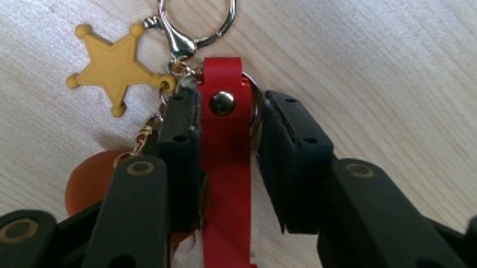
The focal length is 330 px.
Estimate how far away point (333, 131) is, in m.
0.113
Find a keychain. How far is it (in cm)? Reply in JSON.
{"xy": [224, 88], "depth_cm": 8.6}
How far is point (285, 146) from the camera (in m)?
0.076
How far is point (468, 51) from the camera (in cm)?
10.6
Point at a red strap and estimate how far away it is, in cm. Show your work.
Position in the image: (224, 161)
Edges: (206, 172), (249, 172)
Size in pixels = 249 - 206 = 43 px
Physical size ≈ 1.2 cm
Depth = focal length × physical size / size in pixels = 330 × 1.2 / 43 = 9.2 cm
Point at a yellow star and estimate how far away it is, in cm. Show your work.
Position in the image: (115, 71)
Edges: (68, 86), (136, 51)
Size in pixels = √((136 - 68)² + (86 - 51)²) = 76 px
Physical size ≈ 2.5 cm
Depth = focal length × physical size / size in pixels = 330 × 2.5 / 76 = 10.9 cm
